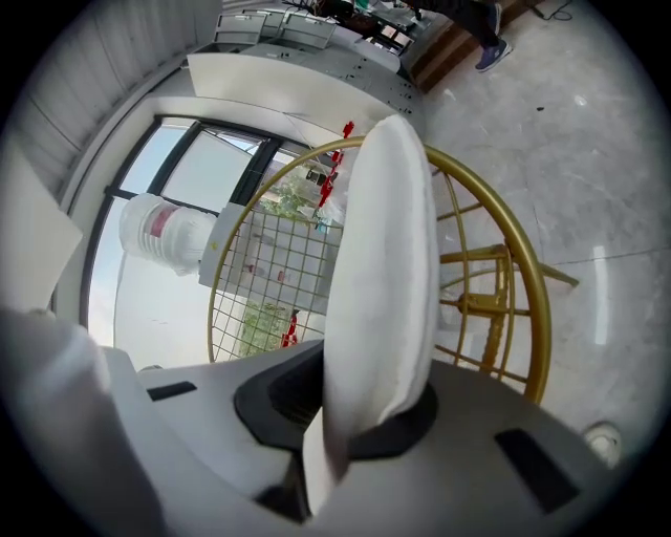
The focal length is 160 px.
For this image, determine the depth of the spot at (211, 165). In inches, please. Number only.
40.6
what is distance between the spot at (300, 179) and the spot at (253, 136)
In inches, please. Number only.
23.3
How far from the camera would you say the spot at (300, 179) is in inches? Number only.
54.1
What's the range from the camera to the spot at (252, 166) in inches? Number only.
41.3
Tell me the distance from the camera to the spot at (268, 194). In inches, please. Number only.
49.1
